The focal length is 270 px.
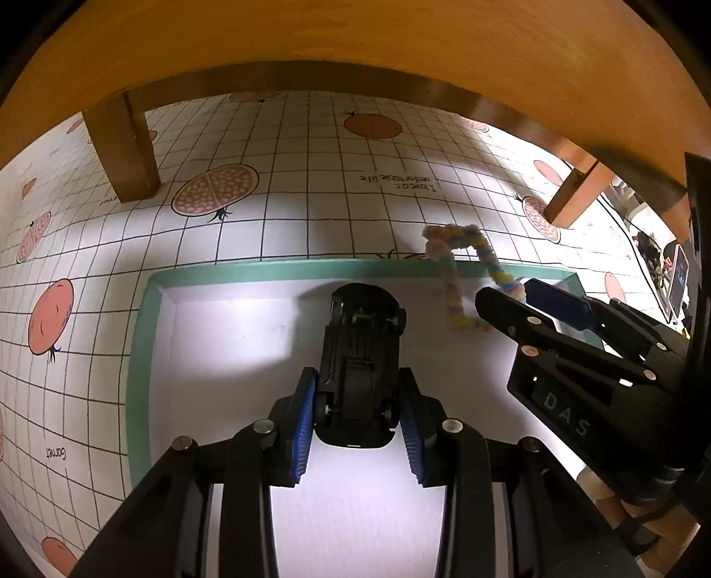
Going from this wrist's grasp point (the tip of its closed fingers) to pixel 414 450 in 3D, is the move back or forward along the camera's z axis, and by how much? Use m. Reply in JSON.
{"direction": "back", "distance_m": 0.053}

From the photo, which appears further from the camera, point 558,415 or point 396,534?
point 396,534

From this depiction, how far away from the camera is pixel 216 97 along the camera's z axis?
10.03 inches

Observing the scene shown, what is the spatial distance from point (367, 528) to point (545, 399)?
10.1cm

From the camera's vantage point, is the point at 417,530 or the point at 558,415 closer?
the point at 558,415

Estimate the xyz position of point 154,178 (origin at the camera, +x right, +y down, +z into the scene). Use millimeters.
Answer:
(-161, -102, 159)

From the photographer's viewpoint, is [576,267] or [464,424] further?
[576,267]

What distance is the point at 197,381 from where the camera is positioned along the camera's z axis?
11.7 centimetres

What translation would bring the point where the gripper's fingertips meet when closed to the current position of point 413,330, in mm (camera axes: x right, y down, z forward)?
(33, -20, 19)

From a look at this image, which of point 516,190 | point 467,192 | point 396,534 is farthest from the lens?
point 516,190

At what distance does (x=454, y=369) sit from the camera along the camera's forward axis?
0.473 ft

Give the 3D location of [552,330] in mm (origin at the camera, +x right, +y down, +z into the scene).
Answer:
(83, 11, 92)

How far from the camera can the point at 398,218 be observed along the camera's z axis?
19.0 cm

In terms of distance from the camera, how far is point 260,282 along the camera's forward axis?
132 millimetres

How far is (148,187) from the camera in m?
0.155

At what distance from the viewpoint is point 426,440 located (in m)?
0.072

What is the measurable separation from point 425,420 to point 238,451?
0.058 metres

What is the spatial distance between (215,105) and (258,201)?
0.219m

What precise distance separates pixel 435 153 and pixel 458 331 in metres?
0.201

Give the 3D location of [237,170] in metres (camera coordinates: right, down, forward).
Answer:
(-0.095, -0.109, 0.189)

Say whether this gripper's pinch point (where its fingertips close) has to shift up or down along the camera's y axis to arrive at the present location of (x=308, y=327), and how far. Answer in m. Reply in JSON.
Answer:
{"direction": "up", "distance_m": 0.023}

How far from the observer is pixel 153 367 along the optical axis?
0.109 m

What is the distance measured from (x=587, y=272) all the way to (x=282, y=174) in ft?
1.064

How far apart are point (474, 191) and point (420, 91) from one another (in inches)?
5.16

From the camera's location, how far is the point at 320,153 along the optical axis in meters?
0.213

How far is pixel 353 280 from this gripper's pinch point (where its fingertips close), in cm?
4.9

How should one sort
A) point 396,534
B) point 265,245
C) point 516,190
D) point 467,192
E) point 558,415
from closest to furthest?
point 558,415
point 396,534
point 265,245
point 467,192
point 516,190
